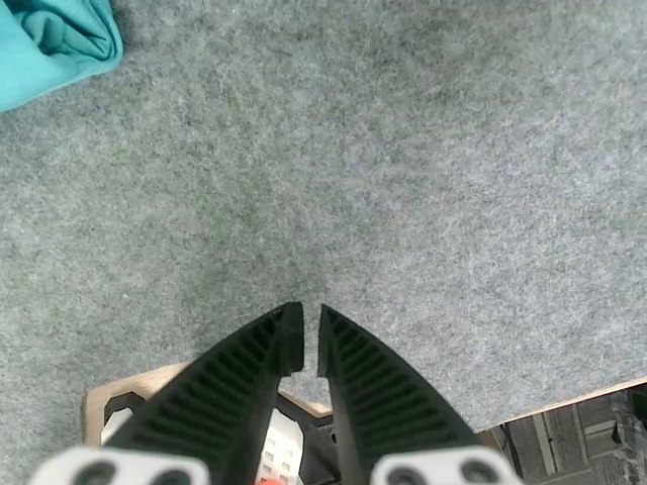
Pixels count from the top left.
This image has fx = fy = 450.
In this image, which is closer: the point at (8, 68) or the point at (459, 319)?
the point at (8, 68)
Tell me the distance between the camera and the point at (476, 362).
9.2 in
Could you work out the distance between the point at (574, 287) and the point at (79, 357)?
9.7 in
